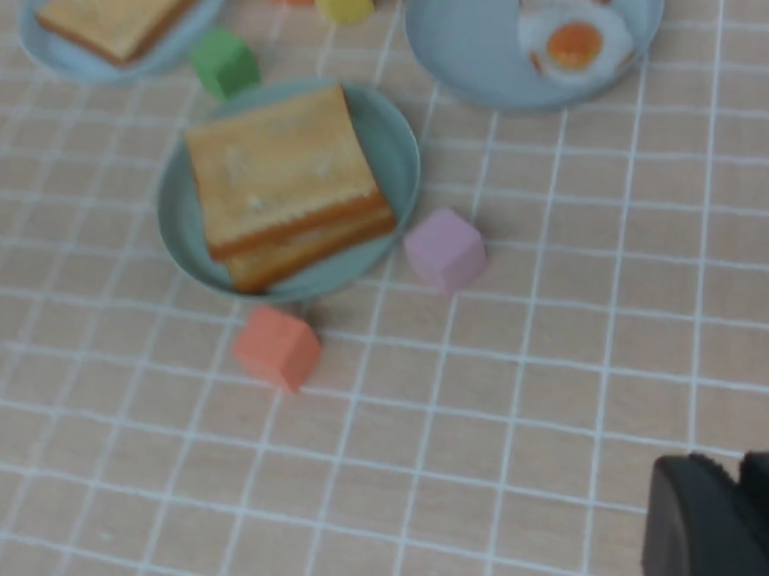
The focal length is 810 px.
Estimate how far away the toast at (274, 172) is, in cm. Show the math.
Real span ≈ 10.9 cm
Opposite edges: (198, 197), (360, 146)
Span in the image = √((360 − 198)² + (197 − 146)²) = 170 px
Depth = focal length × real span ÷ span in the image = 810 × 10.9 ÷ 170 = 51.9 cm
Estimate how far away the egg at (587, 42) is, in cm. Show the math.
Real span ≈ 7.5 cm
Opposite edges: (524, 52), (631, 36)
Span in the image = √((631 − 524)² + (52 − 36)²) = 108 px
Depth = focal length × real span ÷ span in the image = 810 × 7.5 ÷ 108 = 56.2 cm
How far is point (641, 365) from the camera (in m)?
0.466
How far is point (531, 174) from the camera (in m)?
0.545
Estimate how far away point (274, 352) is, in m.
0.474
